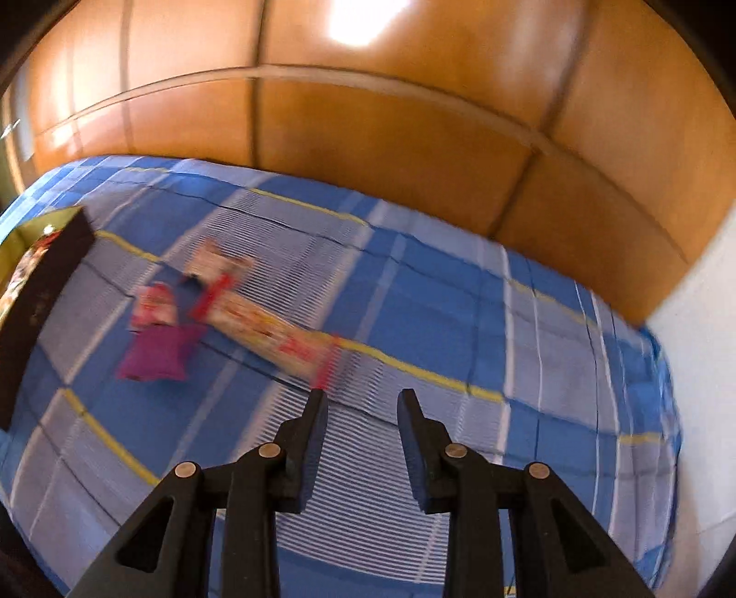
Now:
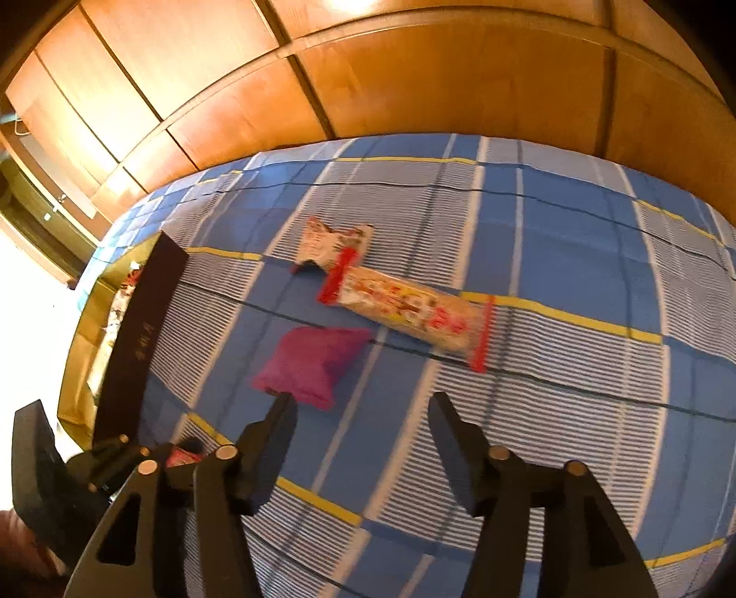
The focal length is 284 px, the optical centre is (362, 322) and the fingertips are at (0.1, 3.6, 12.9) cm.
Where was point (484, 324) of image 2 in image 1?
[328, 361]
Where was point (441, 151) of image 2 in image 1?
[340, 205]
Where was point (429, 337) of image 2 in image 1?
[278, 361]
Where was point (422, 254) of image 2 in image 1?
[291, 292]
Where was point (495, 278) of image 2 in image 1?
[349, 325]
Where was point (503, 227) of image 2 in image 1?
[369, 284]
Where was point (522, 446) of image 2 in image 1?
[349, 469]
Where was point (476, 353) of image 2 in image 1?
[317, 384]
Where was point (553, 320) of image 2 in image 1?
[393, 368]
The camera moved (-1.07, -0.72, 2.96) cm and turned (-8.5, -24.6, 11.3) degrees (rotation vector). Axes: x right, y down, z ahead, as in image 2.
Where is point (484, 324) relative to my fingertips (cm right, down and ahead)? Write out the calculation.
In image 1: (328, 361)
Lens distortion: too large to triangulate
Depth by eye ≈ 15.7 cm
Right of the camera ≈ 7.2 cm
Down from the camera ≈ 0.1 cm
Offset = (right, down, depth) - fingertips = (7.2, 0.1, 15.7) - (0.1, 3.6, 12.9) = (7.1, -3.5, 2.8) cm
Between the fingers? no
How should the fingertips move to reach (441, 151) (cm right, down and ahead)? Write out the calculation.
In image 1: (340, 205)
Lens distortion: too large to triangulate
Depth by eye ≈ 25.5 cm
Right of the camera ≈ 8.5 cm
Down from the camera ≈ -18.3 cm
Offset = (right, down, depth) - fingertips = (8.5, -18.3, 25.5) - (0.1, 3.6, 12.9) = (8.4, -21.9, 12.6) cm
Between the fingers? no
